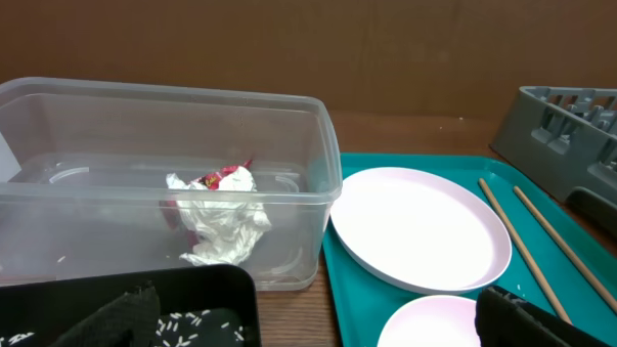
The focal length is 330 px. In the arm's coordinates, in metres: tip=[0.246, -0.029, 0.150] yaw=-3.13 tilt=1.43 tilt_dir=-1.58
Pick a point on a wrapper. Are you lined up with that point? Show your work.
Wrapper: at (218, 209)
Going straight down, the gripper lands: below the picture
Gap right in the picture ≈ -0.060 m
Gap up in the picture ≈ 0.117 m
Picture right, in the arm's axes = (cos(yaw), sin(yaw)) = (cos(-3.13), sin(-3.13)) = (-1.000, -0.012)
Picture up, in the arm's axes = (-sin(yaw), cos(yaw)) = (0.012, -1.000)
Move = gap right × picture right + gap up × picture up = -0.060 × (-1.000, -0.012) + 0.117 × (0.012, -1.000) = (0.061, -0.116) m
Target = tip + move = (0.246, -0.029) + (0.061, -0.116) = (0.307, -0.145) m
Length of the move = √(0.061² + (-0.116)²) = 0.131 m
Lined up (within 0.02 m)? 0.131 ≥ 0.02, so no
